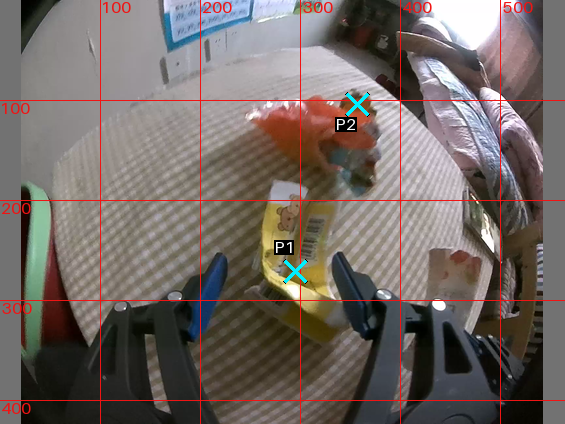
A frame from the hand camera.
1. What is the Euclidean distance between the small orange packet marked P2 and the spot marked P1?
18.7 centimeters
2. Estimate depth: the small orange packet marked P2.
19.4 centimeters
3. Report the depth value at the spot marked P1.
12.3 centimeters
